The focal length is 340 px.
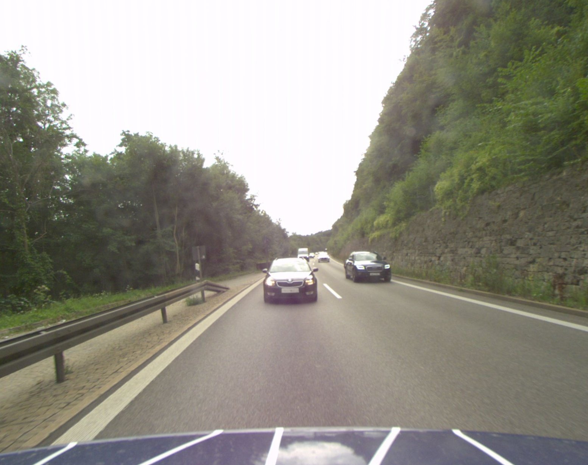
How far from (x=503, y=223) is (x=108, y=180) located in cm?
2244

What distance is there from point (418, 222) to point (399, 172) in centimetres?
2288

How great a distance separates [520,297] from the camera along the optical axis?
33.5 ft

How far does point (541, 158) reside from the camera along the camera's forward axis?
1133cm

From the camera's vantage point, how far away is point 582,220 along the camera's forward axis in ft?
31.1

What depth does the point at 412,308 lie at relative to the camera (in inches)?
384

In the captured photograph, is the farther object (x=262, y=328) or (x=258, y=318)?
(x=258, y=318)

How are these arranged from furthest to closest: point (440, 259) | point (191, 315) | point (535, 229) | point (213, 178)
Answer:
1. point (213, 178)
2. point (440, 259)
3. point (535, 229)
4. point (191, 315)

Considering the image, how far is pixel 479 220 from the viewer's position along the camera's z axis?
1475 cm

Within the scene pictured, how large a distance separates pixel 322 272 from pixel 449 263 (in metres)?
11.7

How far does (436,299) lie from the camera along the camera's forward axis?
37.6 ft

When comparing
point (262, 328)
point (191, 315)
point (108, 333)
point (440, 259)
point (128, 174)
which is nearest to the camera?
point (108, 333)

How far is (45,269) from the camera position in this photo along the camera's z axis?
17.1 meters

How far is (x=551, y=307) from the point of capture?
29.1 ft

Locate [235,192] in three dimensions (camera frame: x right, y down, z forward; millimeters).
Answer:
(-5929, -3850, 34147)

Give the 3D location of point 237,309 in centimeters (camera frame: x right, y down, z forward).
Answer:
(-180, 244, 1069)

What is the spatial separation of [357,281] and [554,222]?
987 centimetres

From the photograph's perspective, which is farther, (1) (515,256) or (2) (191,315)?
(1) (515,256)

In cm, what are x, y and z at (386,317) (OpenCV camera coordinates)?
(230, 215, 862)

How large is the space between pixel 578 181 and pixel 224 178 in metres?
25.9

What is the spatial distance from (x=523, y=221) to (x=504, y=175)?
3.04m

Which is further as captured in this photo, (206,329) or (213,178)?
(213,178)

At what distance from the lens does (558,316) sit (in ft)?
26.9
